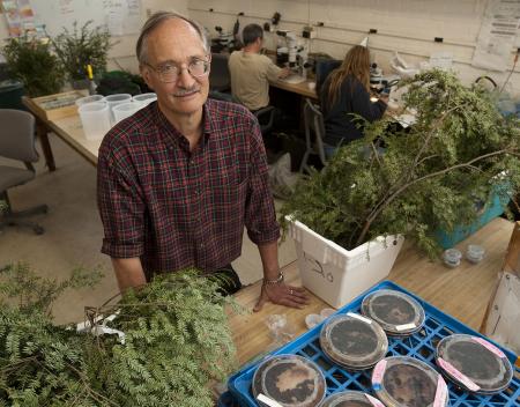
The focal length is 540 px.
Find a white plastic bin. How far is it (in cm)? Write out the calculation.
Position in the image: (341, 264)
Edge pixels: (298, 261), (391, 267)
Size in pixels = √((391 - 298)² + (267 - 261)²) = 93 px
Real size ≈ 22.4 cm
Distance = focal length × real size / size in pixels = 540 × 22.4 / 93 = 130.1 cm
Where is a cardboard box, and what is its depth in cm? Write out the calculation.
Position in the image: (57, 104)
Edge pixels: (35, 109), (84, 95)
Size in pixels = √((84 - 35)² + (109 - 95)²) = 51 px
Real size ≈ 27.6 cm
Distance = focal length × real size / size in pixels = 540 × 27.6 / 51 = 292.2 cm
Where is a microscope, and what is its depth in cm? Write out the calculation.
Position in the image: (292, 53)
Edge pixels: (281, 30), (305, 79)
Size in pixels = √((305 - 281)² + (79 - 30)²) = 55 px
Real size ≈ 39.0 cm
Distance = focal length × real size / size in pixels = 540 × 39.0 / 55 = 382.9 cm
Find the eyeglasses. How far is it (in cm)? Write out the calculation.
Position in the image: (176, 69)
Edge pixels: (145, 64), (208, 66)
Size in pixels = √((208 - 145)² + (66 - 64)²) = 63 px
Real size ≈ 14.8 cm
Distance = focal length × real size / size in pixels = 540 × 14.8 / 63 = 126.9 cm
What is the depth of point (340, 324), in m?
1.13
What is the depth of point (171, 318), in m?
0.97
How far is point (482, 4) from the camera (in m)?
2.91
